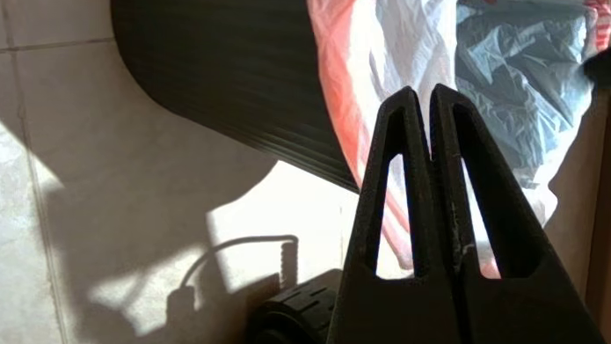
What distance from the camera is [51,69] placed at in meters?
0.411

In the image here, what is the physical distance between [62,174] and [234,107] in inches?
6.32

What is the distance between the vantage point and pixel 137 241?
488 millimetres

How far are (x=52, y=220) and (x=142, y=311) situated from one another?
0.386 ft

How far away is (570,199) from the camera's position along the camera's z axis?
1.111 metres

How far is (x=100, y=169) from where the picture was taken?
1.484 ft

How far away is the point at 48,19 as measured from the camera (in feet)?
1.316

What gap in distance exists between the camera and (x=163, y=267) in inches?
20.13

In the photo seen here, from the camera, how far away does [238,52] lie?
1.024ft

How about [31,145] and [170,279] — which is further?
[170,279]

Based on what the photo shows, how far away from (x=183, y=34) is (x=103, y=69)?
10.7 centimetres

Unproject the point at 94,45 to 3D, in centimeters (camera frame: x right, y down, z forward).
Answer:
(-15.2, -9.3, 42.6)

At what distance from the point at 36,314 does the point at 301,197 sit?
25.9 centimetres

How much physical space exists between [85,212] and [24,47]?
0.422 feet

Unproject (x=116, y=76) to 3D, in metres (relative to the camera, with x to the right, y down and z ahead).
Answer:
(-0.141, -0.072, 0.442)

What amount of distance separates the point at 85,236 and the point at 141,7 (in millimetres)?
180

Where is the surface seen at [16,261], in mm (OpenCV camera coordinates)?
(-201, 61, 429)

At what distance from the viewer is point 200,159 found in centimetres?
50.9

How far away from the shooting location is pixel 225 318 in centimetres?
57.2
